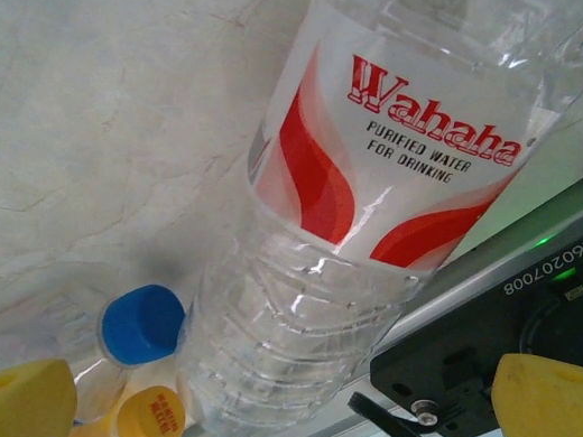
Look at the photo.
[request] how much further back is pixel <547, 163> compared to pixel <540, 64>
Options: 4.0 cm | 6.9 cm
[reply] 6.9 cm
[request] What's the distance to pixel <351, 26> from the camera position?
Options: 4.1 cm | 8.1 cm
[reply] 8.1 cm
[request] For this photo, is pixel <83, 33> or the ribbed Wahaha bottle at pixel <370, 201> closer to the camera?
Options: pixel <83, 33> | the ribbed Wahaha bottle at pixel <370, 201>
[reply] the ribbed Wahaha bottle at pixel <370, 201>
